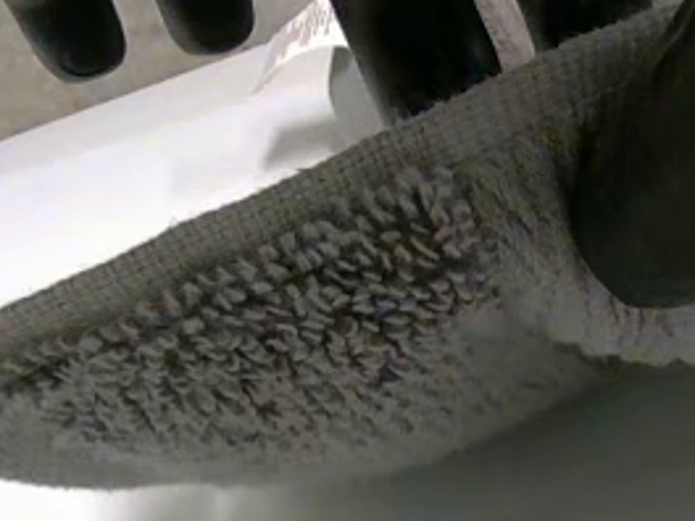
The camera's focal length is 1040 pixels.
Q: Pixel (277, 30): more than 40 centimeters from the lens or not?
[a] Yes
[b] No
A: [a] Yes
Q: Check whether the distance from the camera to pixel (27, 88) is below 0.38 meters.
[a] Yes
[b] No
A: [b] No
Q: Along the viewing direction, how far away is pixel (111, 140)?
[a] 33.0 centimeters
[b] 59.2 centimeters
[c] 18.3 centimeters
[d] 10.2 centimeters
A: [b] 59.2 centimeters
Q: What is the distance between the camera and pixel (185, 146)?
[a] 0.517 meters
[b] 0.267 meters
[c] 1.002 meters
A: [a] 0.517 meters
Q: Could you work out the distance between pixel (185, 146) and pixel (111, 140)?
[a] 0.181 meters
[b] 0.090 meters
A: [b] 0.090 meters
